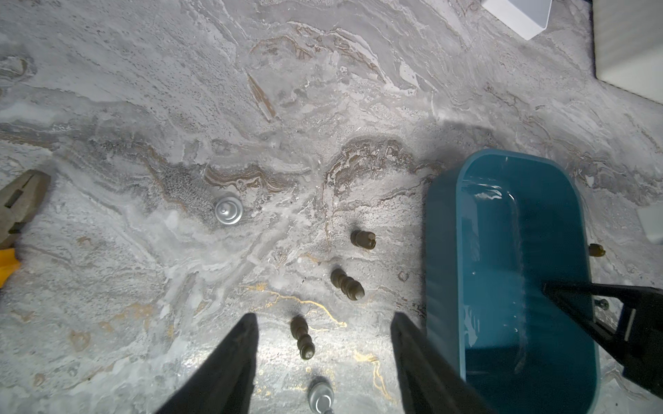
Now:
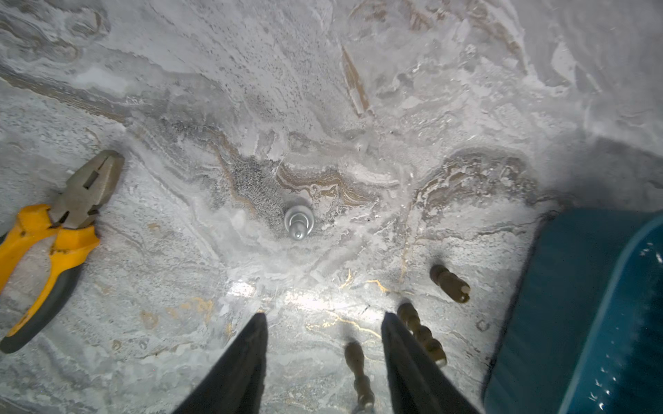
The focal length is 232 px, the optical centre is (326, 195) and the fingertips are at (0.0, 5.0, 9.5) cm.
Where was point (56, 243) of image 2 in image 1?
out of view
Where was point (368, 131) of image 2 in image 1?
[279, 132]
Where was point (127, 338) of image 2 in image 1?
[53, 368]
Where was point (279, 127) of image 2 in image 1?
[203, 137]
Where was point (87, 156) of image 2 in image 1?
[8, 182]
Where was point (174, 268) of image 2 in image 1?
[108, 278]
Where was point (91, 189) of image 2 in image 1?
[14, 207]
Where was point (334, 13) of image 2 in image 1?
[238, 51]
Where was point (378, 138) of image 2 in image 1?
[288, 137]
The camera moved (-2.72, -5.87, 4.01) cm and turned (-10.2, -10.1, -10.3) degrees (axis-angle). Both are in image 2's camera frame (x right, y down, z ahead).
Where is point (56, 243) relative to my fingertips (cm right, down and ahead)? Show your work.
In image 1: out of view, so can't triangulate
Depth by eye ≈ 15.9 cm
Right of the camera ≈ -18.6 cm
Down from the camera ≈ 3.1 cm
From the fingertips = (right, down, depth) - fingertips = (-18.6, 3.1, 15.9) - (0.0, 5.0, 9.5) = (-18.6, -1.9, 6.4) cm
Between the fingers? no
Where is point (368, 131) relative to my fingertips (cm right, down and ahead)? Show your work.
In image 1: (279, 132)
Lens distortion: small
Without the rotation = (279, 132) rotated by (10.2, 10.1, 10.3) degrees = (335, 82)
Parallax in y = 82 - 131 = -49 px
Pixels from centre = 82 - 195 = -113 px
Depth = (focal length · move down - pixels from centre · move ahead) / parallax = (232 · (-5.87) - (-113) · 4.01) / (-49) = (-1361.84 - (-453.13)) / (-49) = -908.71 / (-49) = 18.5 cm
Right of the camera ≈ 3.4 cm
Down from the camera ≈ -4.8 cm
From the fingertips = (right, down, depth) - fingertips = (3.4, -4.8, 18.5) - (0.0, 5.0, 9.5) = (3.4, -9.8, 9.0) cm
Between the fingers? no
